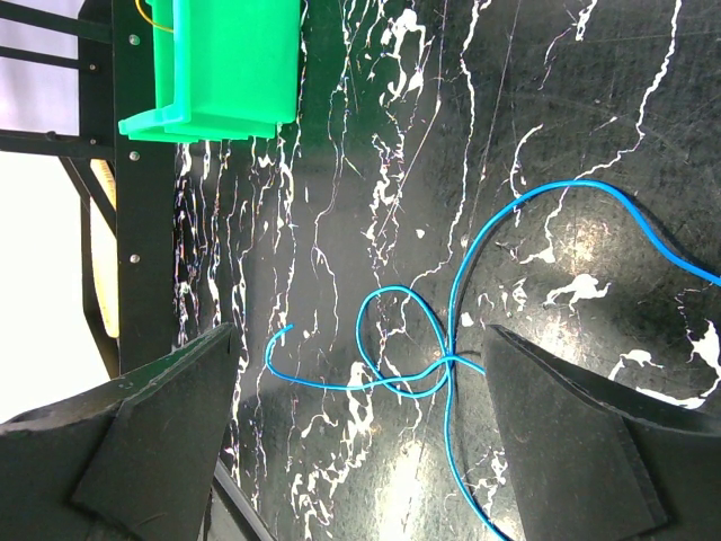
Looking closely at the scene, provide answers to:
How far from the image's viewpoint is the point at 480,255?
7.68 inches

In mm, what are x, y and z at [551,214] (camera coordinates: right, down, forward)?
(72, -23, 169)

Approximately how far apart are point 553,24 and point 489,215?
7.5 centimetres

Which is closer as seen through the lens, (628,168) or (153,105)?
(628,168)

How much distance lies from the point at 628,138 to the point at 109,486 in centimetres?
17.2

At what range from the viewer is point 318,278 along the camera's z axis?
29.0cm

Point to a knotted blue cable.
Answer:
[390,290]

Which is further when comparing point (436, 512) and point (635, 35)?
point (436, 512)

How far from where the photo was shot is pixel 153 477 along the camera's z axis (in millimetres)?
87

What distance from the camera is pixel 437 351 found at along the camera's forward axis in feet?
0.72

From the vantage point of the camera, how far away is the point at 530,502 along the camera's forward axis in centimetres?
10.6

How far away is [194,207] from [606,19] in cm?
38.6

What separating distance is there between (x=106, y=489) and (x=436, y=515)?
0.649ft

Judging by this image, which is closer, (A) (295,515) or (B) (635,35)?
(B) (635,35)

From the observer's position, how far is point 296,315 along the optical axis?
313 mm

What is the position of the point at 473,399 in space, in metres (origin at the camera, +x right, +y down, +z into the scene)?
(0.050, 0.058, 0.204)

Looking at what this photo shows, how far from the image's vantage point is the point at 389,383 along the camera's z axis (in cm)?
24.6

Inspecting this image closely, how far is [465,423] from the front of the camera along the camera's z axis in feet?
0.69
